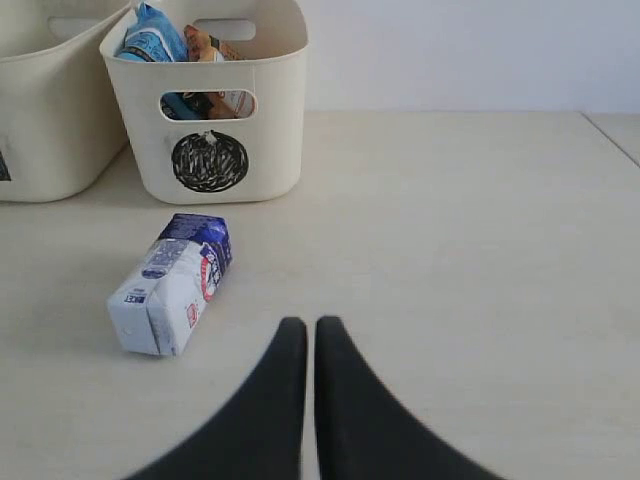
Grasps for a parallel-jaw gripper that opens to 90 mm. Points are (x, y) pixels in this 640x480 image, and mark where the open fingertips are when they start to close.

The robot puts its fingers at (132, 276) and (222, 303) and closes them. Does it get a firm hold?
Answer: Yes

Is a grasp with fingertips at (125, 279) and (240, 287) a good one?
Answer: Yes

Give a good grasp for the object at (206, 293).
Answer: [[125, 276], [229, 305]]

